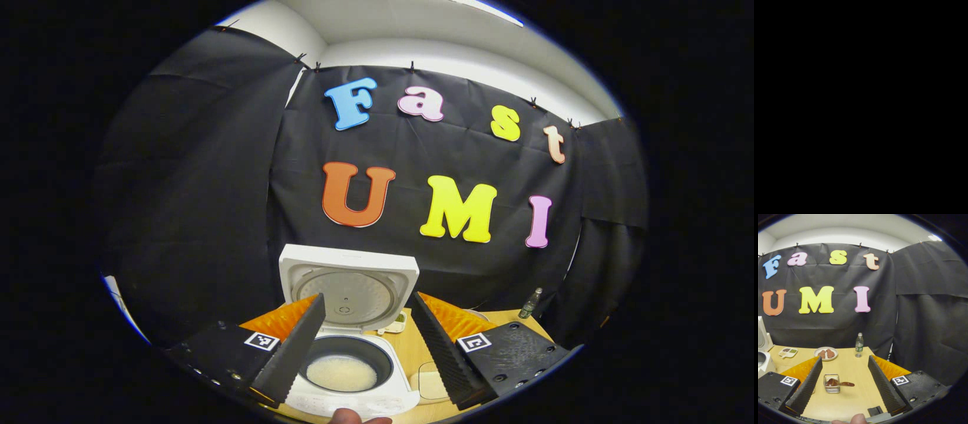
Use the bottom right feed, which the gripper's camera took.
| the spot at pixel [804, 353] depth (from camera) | 64.7 centimeters. |
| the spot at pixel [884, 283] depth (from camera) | 110.1 centimeters. |
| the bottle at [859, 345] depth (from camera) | 68.7 centimeters. |
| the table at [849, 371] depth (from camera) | 52.3 centimeters. |
